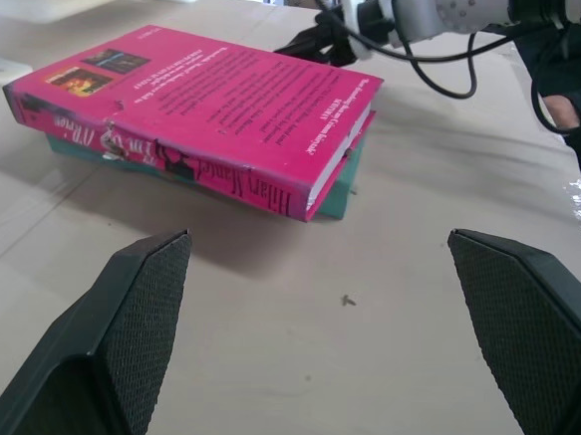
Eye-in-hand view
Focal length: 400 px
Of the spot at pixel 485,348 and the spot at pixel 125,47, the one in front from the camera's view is the spot at pixel 485,348.
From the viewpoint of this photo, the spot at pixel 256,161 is 8.3 inches away.
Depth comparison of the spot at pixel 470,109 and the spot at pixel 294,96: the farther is the spot at pixel 470,109.
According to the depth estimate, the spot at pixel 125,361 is 2.5 inches from the camera.
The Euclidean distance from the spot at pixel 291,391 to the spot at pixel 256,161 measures 4.6 inches.
